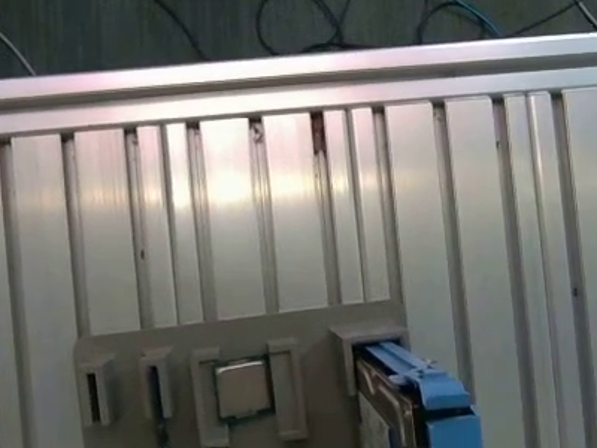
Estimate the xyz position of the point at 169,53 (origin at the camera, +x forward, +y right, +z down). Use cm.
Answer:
(122.3, -26.7, -35.2)

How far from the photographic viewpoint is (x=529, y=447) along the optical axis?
0.385 m

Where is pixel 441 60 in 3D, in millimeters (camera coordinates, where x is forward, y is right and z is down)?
(393, 92, -106)

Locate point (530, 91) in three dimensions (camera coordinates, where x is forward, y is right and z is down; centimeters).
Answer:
(39.8, 15.3, -8.7)

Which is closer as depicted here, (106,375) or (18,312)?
(106,375)

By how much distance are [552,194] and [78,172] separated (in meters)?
0.308

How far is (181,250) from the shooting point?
0.374m

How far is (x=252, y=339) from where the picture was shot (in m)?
0.364

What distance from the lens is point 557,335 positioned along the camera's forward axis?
389mm

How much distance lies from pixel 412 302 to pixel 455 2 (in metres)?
1.073

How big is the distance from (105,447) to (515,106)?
0.340m

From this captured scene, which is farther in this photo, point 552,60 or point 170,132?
point 552,60

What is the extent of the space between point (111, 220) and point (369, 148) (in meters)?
0.171

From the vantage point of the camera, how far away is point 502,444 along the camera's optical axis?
0.382 meters

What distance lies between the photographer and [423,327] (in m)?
0.383

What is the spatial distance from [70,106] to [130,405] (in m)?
0.194

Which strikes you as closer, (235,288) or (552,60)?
(235,288)

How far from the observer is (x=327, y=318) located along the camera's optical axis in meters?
0.370

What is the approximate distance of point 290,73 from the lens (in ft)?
1.262

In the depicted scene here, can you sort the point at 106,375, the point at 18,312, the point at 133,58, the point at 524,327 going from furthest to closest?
the point at 133,58 → the point at 524,327 → the point at 18,312 → the point at 106,375

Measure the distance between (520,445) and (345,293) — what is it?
0.151 metres

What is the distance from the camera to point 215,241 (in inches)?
14.78

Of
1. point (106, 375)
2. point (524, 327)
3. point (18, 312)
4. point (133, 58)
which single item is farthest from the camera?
point (133, 58)
